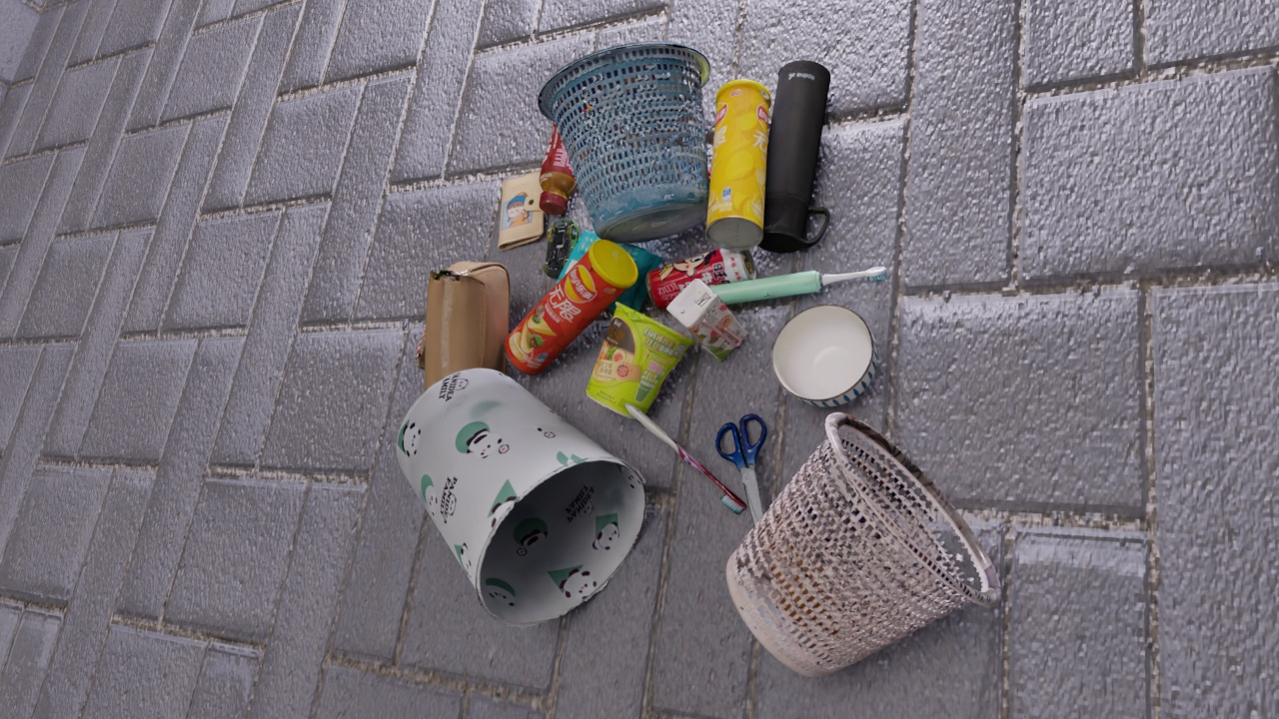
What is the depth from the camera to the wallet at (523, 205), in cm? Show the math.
Edges: (521, 175), (520, 245)
Actual size across the line of sight: about 10.6 cm
Size in pixels = sqrt((521 - 520)^2 + (245 - 175)^2) = 70 px
Focal length: about 920 px
Distance = focal length * actual size / size in pixels = 920 * 10.6 / 70 = 139.3 cm
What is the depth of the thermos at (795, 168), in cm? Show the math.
Edges: (808, 60), (792, 252)
Actual size across the line of sight: about 24.4 cm
Size in pixels = sqrt((808 - 792)^2 + (252 - 60)^2) = 193 px
Distance = focal length * actual size / size in pixels = 920 * 24.4 / 193 = 116.3 cm
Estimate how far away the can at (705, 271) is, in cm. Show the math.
Edges: (648, 292), (751, 256)
Actual size across the line of sight: about 14.0 cm
Size in pixels = sqrt((751 - 648)^2 + (292 - 256)^2) = 109 px
Distance = focal length * actual size / size in pixels = 920 * 14.0 / 109 = 118.2 cm
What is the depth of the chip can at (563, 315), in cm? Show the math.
Edges: (511, 364), (626, 251)
Actual size across the line of sight: about 21.0 cm
Size in pixels = sqrt((626 - 511)^2 + (364 - 251)^2) = 161 px
Distance = focal length * actual size / size in pixels = 920 * 21.0 / 161 = 120.0 cm
